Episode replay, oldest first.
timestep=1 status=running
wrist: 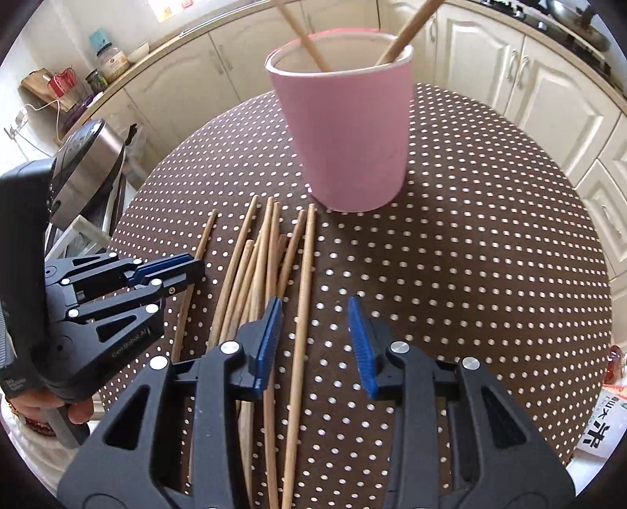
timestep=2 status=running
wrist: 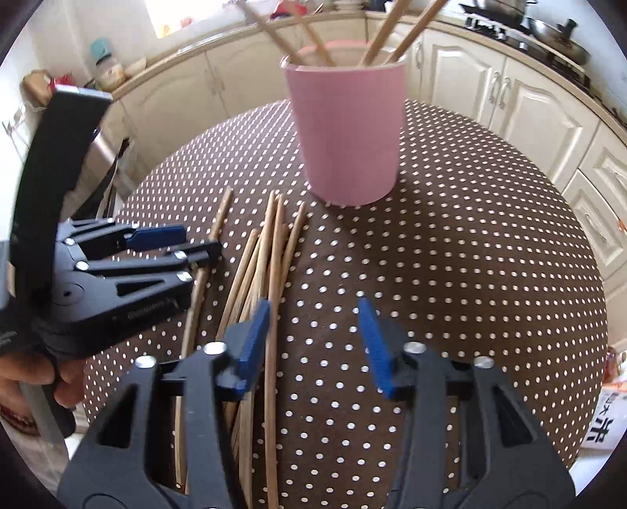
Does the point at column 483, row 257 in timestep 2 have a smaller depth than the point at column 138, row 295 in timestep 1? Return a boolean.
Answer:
False
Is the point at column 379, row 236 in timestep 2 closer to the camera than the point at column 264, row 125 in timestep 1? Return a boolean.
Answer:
True
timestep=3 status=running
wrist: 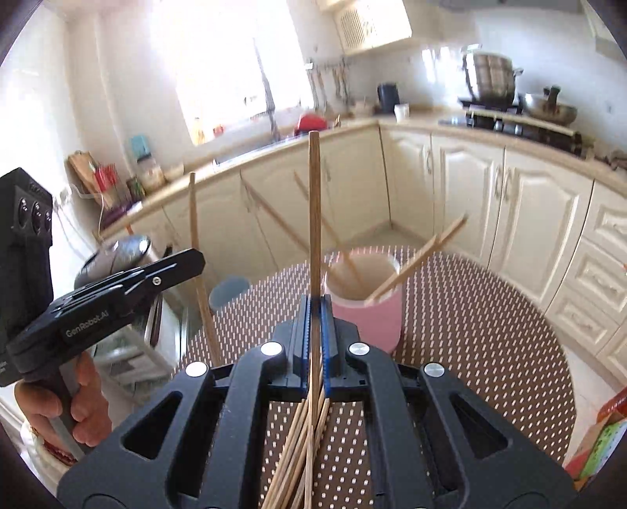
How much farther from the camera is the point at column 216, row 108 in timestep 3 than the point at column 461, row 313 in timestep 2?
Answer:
134.3 cm
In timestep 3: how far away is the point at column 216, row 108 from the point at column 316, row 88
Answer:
~80.0 cm
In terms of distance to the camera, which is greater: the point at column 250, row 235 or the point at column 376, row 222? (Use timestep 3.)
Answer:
The point at column 376, row 222
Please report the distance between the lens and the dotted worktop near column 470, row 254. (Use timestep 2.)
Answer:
~15.7 cm
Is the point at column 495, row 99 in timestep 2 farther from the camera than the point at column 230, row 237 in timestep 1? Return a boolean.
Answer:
True
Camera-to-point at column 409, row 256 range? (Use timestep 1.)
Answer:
~16.0 cm
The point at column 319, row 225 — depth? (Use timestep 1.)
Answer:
~18.4 cm
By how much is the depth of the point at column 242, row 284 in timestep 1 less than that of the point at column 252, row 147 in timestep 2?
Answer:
8.3 cm
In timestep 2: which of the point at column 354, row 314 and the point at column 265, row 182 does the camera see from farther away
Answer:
The point at column 265, row 182
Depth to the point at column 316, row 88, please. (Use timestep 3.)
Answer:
~165.3 cm
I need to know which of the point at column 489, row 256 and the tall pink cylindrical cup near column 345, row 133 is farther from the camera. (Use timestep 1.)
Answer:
The point at column 489, row 256
